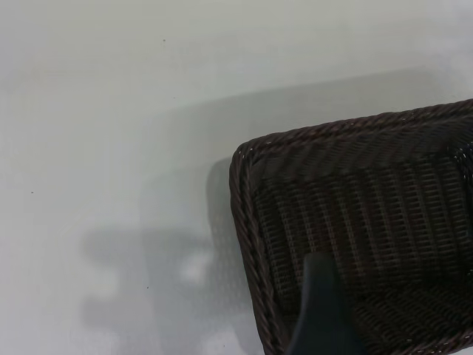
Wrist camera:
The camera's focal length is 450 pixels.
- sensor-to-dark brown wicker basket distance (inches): 18.6
